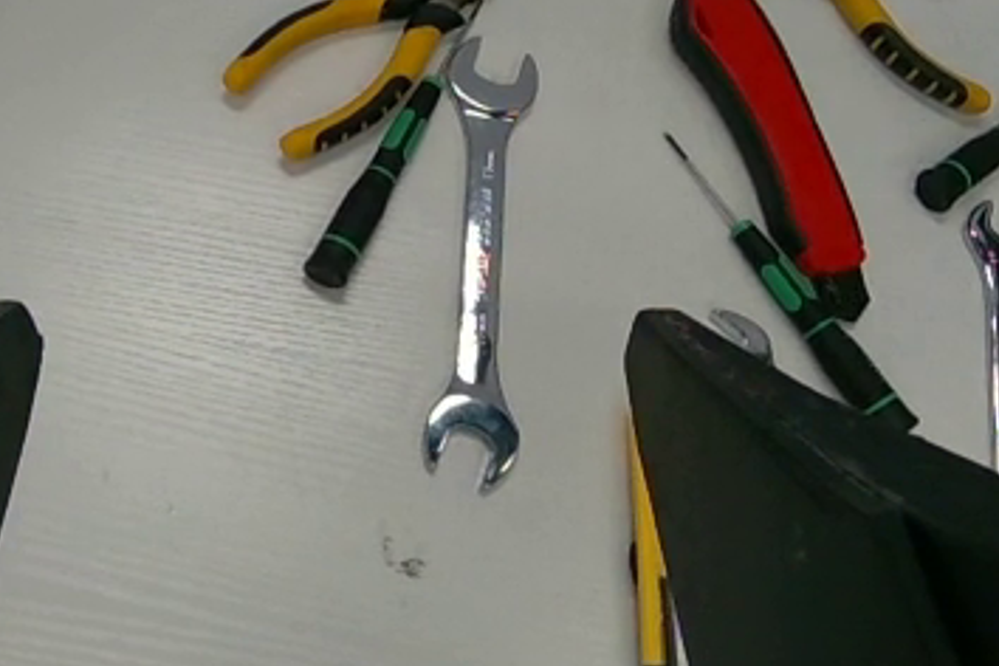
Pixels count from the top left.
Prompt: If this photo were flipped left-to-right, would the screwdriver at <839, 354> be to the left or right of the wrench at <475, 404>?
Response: left

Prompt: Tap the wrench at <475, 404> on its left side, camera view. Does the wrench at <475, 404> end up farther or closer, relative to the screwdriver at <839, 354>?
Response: closer

